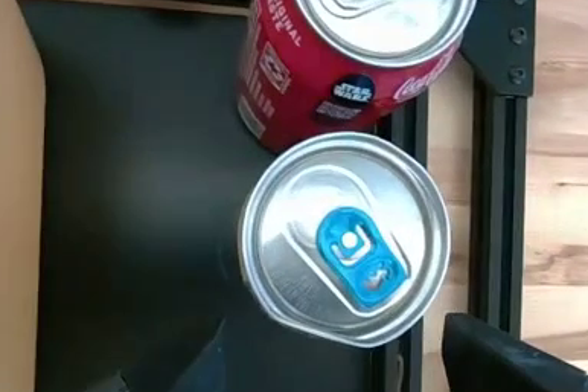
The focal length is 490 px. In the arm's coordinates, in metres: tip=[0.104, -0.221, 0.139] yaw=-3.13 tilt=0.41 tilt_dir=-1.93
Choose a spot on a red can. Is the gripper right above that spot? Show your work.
Red can: at (351, 43)
Going straight down, the gripper lands at: (325, 329)
Gap right in the picture: about 0.009 m
Gap up in the picture: about 0.074 m
Picture right, in the arm's axes = (cos(yaw), sin(yaw)) = (cos(-3.13), sin(-3.13)) = (-1.000, -0.012)
Picture up, in the arm's axes = (-sin(yaw), cos(yaw)) = (0.012, -1.000)
Move = gap right * picture right + gap up * picture up = 0.009 * (-1.000, -0.012) + 0.074 * (0.012, -1.000) = (-0.008, -0.074) m
New position = tip + move = (0.104, -0.221) + (-0.008, -0.074) = (0.096, -0.295) m
Length of the move = sqrt((-0.008)^2 + (-0.074)^2) = 0.074 m
Lined up (within 0.02 m)? 0.074 >= 0.02, so no
